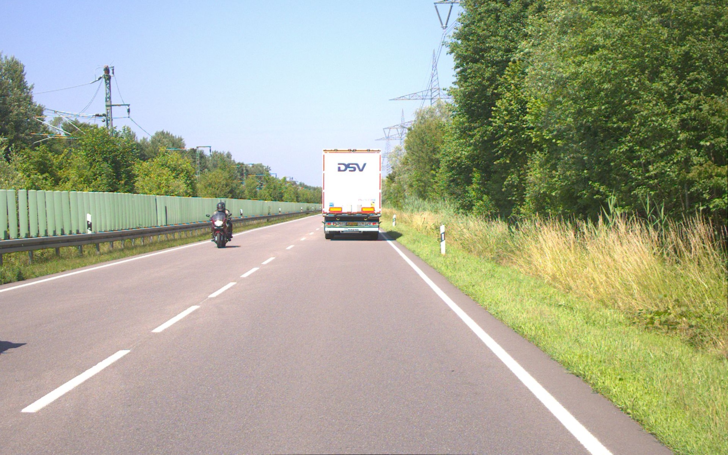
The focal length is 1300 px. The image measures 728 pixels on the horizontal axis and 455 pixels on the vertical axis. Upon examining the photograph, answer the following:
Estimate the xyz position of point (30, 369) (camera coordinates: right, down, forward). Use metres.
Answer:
(-3.05, 1.34, 12.00)

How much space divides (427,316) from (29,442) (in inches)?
400

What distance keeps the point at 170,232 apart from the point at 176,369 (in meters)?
39.6

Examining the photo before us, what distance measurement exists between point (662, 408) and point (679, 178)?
1725cm

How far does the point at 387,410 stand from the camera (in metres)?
9.82

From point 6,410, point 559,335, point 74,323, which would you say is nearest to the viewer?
point 6,410

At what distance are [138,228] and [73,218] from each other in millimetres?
8275

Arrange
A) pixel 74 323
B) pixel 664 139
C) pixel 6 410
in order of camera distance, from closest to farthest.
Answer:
pixel 6 410
pixel 74 323
pixel 664 139

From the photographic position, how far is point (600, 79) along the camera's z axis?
2881 centimetres

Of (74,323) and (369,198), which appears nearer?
(74,323)

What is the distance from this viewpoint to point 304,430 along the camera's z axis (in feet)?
29.4

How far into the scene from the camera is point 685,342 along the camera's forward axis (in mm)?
15023

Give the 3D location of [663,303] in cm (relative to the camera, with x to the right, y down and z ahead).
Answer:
(384, 102, 1653)

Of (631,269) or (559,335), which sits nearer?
(559,335)

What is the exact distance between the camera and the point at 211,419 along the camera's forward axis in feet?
30.5

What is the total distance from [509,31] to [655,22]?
673 inches

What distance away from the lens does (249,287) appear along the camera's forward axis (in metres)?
24.1

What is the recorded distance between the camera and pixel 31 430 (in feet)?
28.8

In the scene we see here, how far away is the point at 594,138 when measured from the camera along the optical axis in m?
34.6

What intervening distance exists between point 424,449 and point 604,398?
2.73 meters

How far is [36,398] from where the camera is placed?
10251mm

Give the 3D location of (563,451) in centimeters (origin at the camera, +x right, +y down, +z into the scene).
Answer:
(126, 142, 812)

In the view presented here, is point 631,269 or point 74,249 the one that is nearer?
point 631,269
